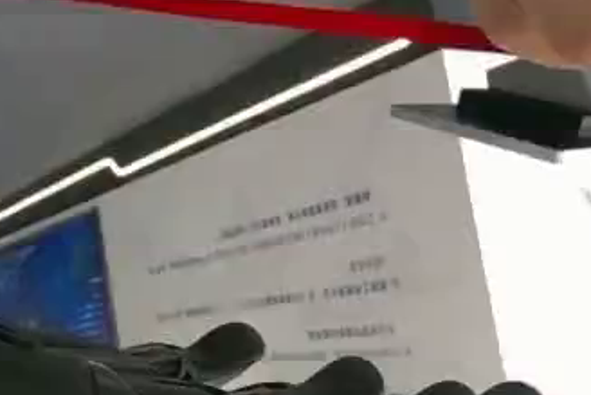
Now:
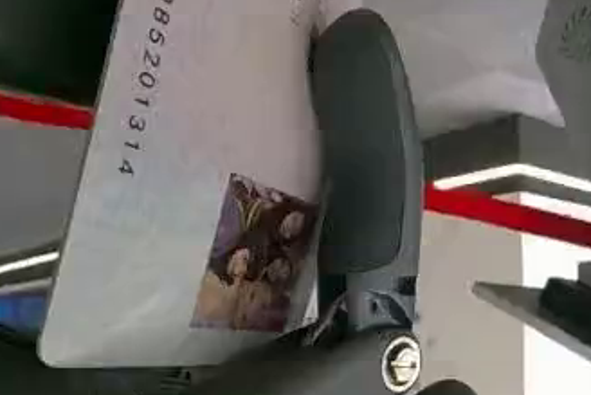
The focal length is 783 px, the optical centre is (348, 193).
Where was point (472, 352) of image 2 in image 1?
[424, 215]
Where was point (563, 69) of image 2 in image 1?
out of view
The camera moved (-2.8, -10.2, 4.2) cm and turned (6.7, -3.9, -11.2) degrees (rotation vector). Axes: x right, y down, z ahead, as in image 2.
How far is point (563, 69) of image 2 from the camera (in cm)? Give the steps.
Same point in image 1: out of view, so can't triangulate
Depth ≈ 126.7 cm
